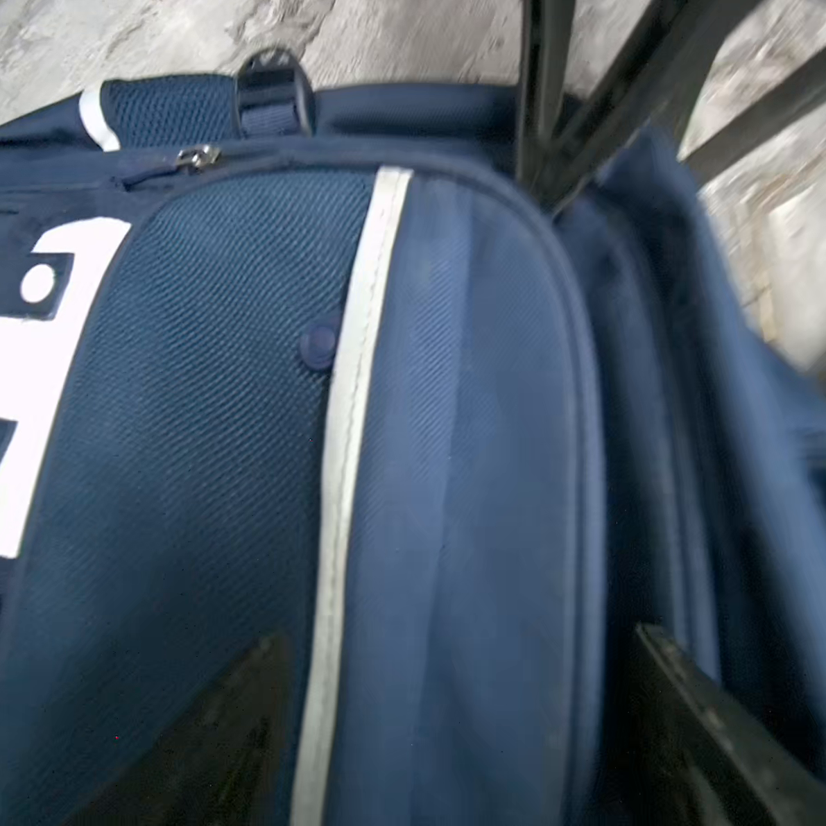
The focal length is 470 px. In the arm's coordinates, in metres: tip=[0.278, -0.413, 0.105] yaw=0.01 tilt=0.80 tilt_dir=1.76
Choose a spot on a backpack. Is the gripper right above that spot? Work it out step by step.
Backpack: at (337, 494)
Where the gripper would land: (468, 660)
Offset right in the image ≈ -0.027 m
Offset up in the image ≈ 0.030 m
Image right, in the arm's axes = (cos(yaw), sin(yaw)) = (cos(0.01), sin(0.01)) = (1.000, 0.010)
Image up, in the arm's axes = (-sin(yaw), cos(yaw)) = (-0.010, 1.000)
Move = offset right × image right + offset up × image up = -0.027 × (1.000, 0.010) + 0.030 × (-0.010, 1.000) = (-0.027, 0.030) m
Goal = tip + move = (0.278, -0.413) + (-0.027, 0.030) = (0.251, -0.383) m
Distance to move = √((-0.027)² + 0.030²) = 0.040 m
Lined up (within 0.02 m)? 0.040 ≥ 0.02, so no
